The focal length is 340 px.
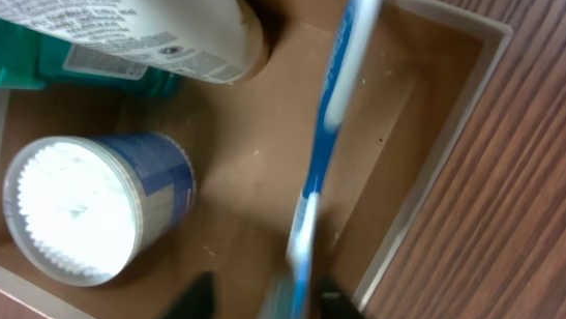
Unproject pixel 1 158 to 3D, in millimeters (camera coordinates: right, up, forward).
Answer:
(-141, 0, 161)

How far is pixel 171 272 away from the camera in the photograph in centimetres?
22.1

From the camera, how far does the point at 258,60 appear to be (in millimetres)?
198

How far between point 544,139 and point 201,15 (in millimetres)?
202

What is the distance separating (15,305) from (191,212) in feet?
0.70

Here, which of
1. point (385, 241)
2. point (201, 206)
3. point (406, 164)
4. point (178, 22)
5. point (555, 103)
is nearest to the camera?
point (178, 22)

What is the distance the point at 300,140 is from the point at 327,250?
3.06 inches

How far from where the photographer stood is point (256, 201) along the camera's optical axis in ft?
0.77

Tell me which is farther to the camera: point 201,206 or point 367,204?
point 201,206

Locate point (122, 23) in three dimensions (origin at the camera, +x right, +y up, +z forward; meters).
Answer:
(-0.043, 0.036, 0.088)

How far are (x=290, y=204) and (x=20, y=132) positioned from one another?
16.0cm

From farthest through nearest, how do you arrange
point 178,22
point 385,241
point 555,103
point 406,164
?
1. point 555,103
2. point 406,164
3. point 385,241
4. point 178,22

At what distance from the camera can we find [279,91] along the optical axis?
0.717ft

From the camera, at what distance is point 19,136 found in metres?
0.17

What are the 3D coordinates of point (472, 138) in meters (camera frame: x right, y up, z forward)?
(0.113, 0.013, 0.205)

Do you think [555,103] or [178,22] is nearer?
[178,22]

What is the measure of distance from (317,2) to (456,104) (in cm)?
7.9

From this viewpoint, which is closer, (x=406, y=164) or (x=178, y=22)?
(x=178, y=22)

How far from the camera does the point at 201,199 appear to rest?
24.0 centimetres

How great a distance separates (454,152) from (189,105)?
17.3cm

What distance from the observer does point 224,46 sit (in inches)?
5.38

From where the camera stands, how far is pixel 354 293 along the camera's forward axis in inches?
5.17

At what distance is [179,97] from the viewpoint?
23.0cm
